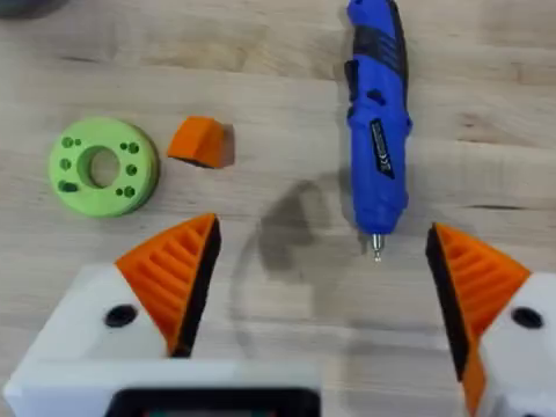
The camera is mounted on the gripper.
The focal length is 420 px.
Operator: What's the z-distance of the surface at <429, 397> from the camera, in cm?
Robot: 38.2
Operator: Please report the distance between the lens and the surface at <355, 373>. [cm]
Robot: 38.7
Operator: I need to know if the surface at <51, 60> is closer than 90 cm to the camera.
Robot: yep
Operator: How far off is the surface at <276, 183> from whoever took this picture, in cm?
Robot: 39.0
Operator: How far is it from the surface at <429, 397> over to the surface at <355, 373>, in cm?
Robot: 7.2
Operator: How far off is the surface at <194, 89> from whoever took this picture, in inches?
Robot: 15.6
